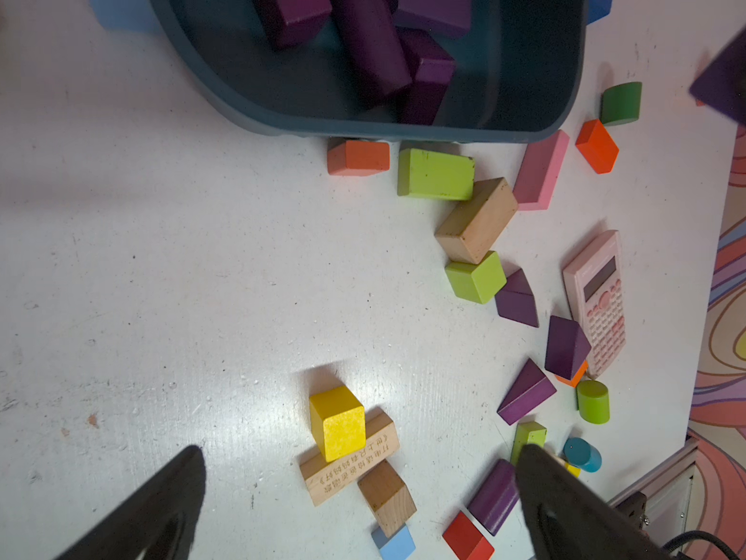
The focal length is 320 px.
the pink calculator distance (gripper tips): 35.9 centimetres
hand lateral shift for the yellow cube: Left: 1.5 centimetres
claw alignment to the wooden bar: Left: 0.6 centimetres / down: 12.9 centimetres
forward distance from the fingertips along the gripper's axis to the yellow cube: 8.2 centimetres
